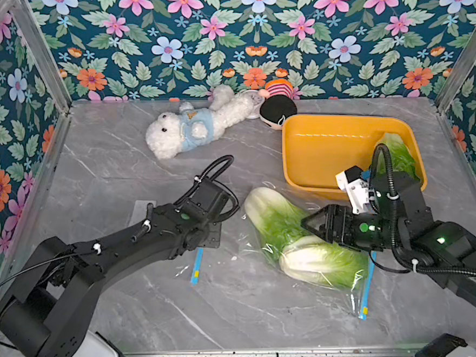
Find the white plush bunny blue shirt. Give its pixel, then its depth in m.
(167, 134), 1.040 m
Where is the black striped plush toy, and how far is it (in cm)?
(278, 103), 113.4 cm
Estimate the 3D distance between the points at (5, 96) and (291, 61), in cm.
75.9
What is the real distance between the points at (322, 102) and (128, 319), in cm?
81.3
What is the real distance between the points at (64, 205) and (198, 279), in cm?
40.6
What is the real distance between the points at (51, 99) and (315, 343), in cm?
98.9
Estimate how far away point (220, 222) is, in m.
0.826
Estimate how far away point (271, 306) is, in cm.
85.2
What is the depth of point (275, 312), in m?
0.842
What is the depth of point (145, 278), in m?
0.888
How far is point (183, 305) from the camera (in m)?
0.854
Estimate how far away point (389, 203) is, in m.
0.604
